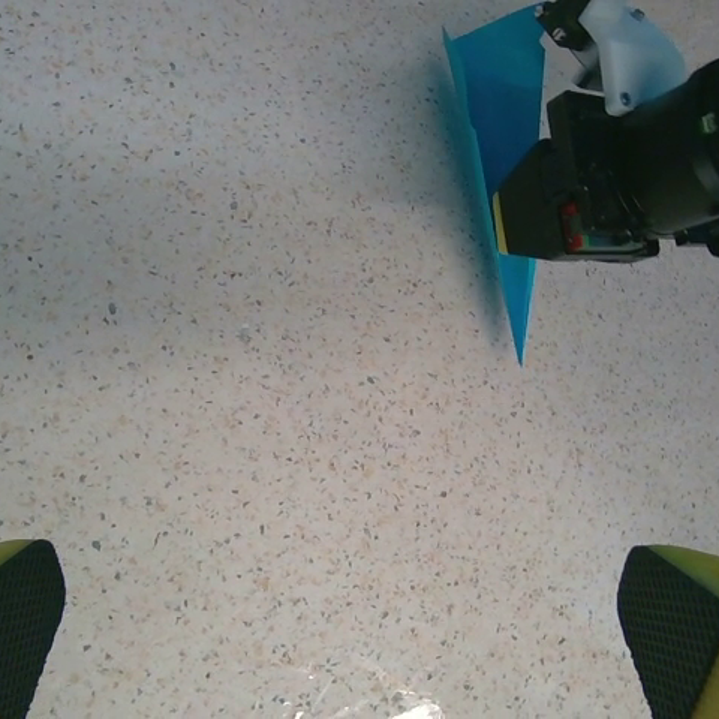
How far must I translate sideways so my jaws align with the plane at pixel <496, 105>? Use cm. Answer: Right: 9.4 cm.
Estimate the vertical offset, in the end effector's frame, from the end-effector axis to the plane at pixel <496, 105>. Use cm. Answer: Up: 5.0 cm.
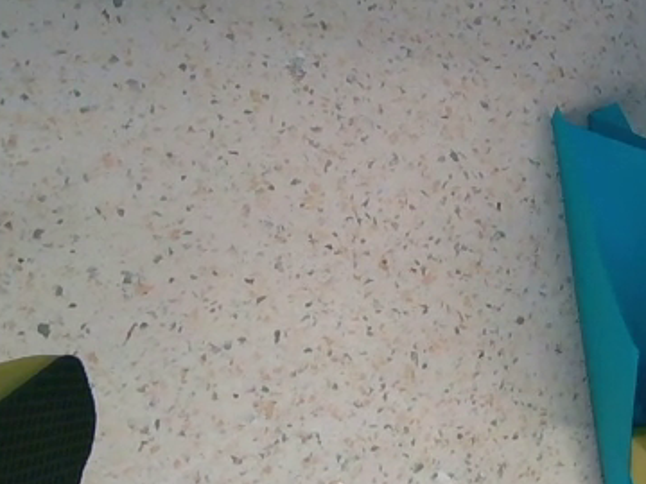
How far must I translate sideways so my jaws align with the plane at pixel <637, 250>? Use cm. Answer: Right: 9.7 cm.
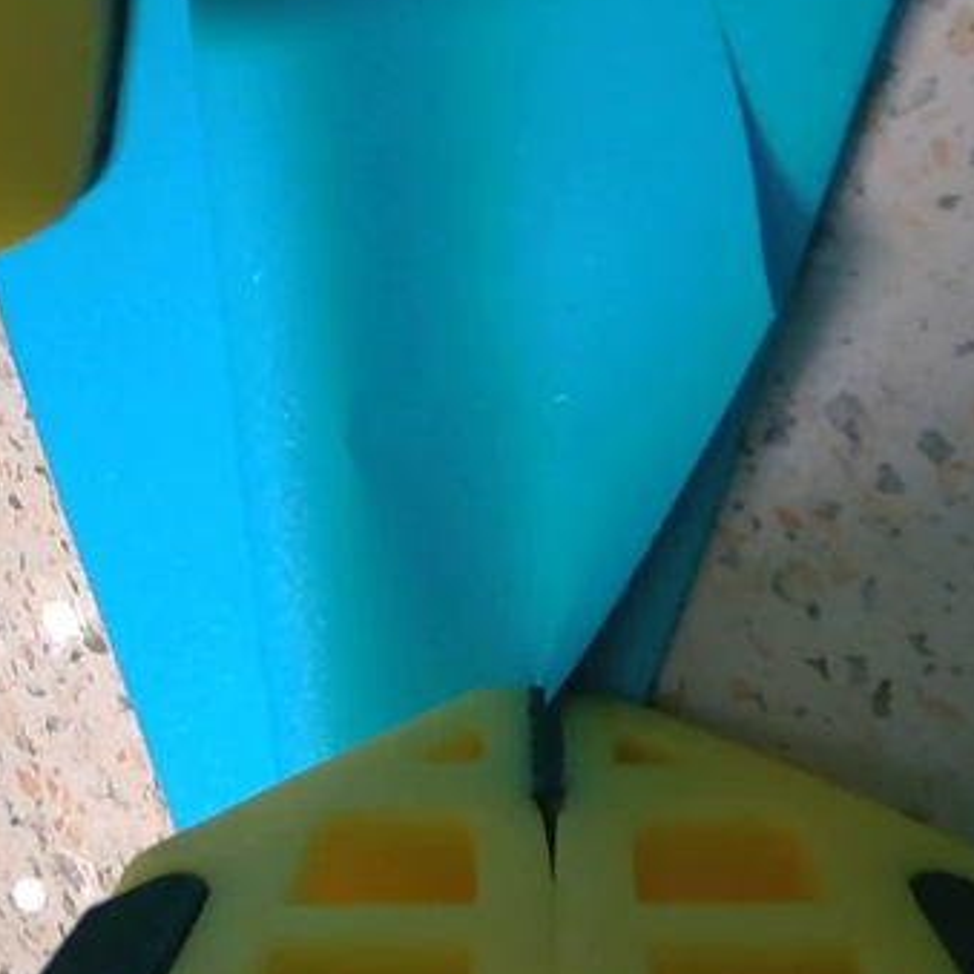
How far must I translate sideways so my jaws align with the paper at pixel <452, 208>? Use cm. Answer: Left: 0.8 cm.
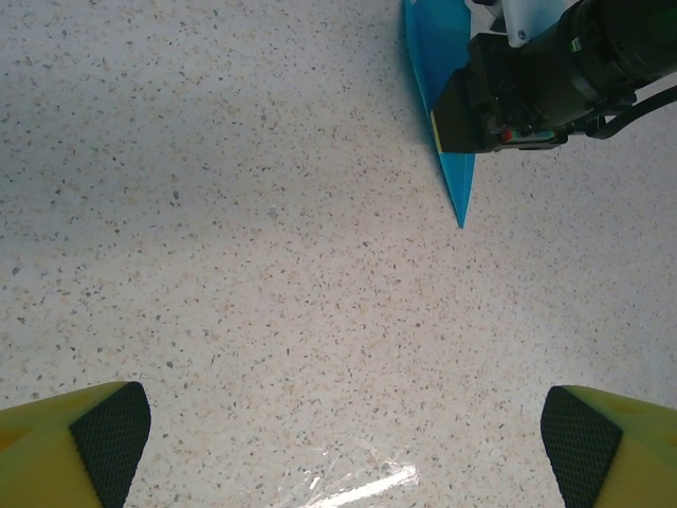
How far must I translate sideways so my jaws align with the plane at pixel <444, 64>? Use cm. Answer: Right: 8.4 cm.
